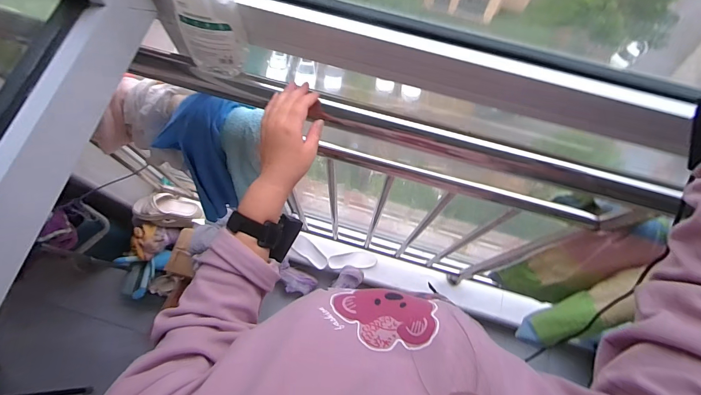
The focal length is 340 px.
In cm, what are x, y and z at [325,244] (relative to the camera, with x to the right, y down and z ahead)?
(-10.8, 20.4, 148.8)

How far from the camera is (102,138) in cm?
68.2

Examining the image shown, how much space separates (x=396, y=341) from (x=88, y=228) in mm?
1415

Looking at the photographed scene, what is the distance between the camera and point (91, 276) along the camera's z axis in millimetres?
1538

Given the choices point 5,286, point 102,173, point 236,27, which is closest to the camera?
point 5,286

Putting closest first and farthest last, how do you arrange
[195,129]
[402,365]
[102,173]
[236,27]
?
[402,365]
[236,27]
[195,129]
[102,173]

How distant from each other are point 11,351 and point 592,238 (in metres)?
2.03

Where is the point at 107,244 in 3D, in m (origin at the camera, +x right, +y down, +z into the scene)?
(-1.015, 0.197, 1.437)

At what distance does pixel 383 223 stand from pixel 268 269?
118.8 cm

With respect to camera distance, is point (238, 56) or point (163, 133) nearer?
point (238, 56)

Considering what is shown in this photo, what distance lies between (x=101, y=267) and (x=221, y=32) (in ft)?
4.95

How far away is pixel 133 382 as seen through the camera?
0.922 feet

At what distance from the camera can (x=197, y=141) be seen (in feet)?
2.19

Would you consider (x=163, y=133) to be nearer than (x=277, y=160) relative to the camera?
No

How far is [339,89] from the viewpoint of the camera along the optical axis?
78.8 centimetres

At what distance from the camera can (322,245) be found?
1.49 meters

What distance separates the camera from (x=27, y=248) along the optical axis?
372mm

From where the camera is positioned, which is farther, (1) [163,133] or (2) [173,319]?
(1) [163,133]

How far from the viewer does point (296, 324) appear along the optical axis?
1.022ft

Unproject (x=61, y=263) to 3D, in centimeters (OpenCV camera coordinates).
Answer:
(-124.6, 28.3, 148.1)

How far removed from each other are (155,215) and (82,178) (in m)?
0.29

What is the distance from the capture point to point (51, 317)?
57.34 inches

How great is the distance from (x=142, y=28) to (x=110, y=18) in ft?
0.17
